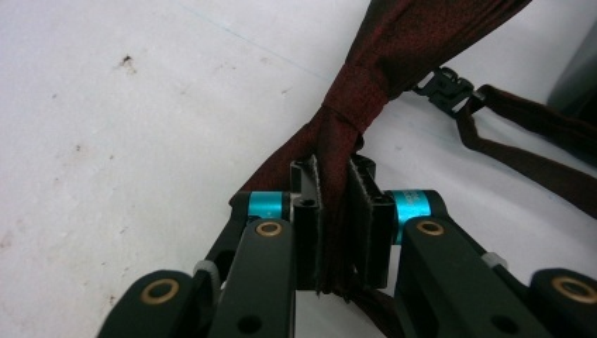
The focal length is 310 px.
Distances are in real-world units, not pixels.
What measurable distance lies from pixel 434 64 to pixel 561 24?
6.5cm

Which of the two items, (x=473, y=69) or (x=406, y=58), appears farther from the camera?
(x=473, y=69)

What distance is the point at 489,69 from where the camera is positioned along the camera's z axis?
115mm

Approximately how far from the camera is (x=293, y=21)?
0.458 feet

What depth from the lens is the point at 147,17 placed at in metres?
0.160

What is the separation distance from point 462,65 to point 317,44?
0.059m

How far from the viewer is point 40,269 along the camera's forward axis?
0.135 meters

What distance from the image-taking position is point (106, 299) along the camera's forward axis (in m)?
0.125

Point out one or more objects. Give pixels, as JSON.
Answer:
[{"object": "bow tie", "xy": [355, 106]}]

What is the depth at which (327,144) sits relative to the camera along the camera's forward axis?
0.090 m

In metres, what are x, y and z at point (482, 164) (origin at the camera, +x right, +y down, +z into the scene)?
(0.065, -0.002, 0.108)

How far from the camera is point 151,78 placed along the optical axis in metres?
0.149

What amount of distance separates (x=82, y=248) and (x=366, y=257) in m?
0.127

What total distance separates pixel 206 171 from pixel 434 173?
9.0 centimetres

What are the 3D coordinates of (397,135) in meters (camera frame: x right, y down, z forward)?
(0.038, -0.012, 0.116)

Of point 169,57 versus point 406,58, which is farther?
point 169,57

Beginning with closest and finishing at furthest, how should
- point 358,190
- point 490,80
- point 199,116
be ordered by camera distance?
point 358,190 < point 490,80 < point 199,116

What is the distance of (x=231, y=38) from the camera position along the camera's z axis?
0.475ft
